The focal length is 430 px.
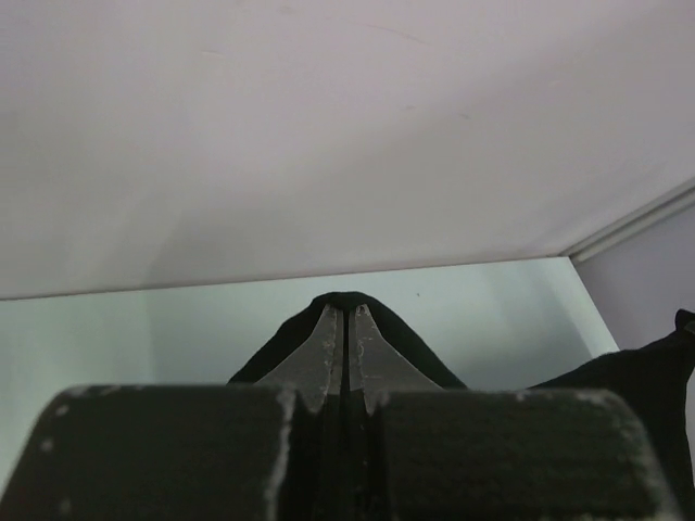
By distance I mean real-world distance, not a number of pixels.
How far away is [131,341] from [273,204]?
0.152 metres

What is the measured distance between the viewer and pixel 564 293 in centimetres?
67.4

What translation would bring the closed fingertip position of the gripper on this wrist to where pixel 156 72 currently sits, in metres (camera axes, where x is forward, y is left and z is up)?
(0.021, 0.076, 0.095)

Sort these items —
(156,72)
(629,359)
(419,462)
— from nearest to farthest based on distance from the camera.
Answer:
(419,462) → (156,72) → (629,359)

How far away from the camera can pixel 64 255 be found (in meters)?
0.265

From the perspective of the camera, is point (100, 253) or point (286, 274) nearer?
point (100, 253)

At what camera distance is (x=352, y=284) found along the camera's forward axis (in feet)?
1.486

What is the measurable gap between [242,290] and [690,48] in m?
0.382

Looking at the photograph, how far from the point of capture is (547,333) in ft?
1.958

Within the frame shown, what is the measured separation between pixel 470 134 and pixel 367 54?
0.384 ft

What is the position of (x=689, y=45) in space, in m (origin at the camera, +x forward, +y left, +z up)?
(0.274, -0.226, 0.143)

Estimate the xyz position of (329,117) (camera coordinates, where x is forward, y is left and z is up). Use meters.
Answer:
(0.228, 0.010, 0.078)

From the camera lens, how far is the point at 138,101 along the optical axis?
180mm

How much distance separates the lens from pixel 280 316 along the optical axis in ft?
1.283

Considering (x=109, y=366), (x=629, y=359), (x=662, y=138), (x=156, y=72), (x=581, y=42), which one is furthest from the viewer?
(x=629, y=359)

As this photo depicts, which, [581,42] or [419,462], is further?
[581,42]

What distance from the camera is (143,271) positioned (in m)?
0.316

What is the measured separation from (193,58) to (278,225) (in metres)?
0.156

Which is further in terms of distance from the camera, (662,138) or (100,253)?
(662,138)

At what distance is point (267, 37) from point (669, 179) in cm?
57.9

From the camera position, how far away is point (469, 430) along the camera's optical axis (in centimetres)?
3.2

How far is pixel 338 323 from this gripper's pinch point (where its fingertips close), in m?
0.028

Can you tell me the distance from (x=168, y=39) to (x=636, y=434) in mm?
185

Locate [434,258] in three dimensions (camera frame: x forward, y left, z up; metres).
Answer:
(0.513, -0.106, 0.004)

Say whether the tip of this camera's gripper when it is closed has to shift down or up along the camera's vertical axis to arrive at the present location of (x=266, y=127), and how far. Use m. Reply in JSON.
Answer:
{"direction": "up", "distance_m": 0.088}

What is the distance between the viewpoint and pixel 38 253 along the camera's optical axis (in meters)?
0.254

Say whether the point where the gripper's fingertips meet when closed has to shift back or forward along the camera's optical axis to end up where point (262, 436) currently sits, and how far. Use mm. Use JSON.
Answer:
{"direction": "back", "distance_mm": 118}
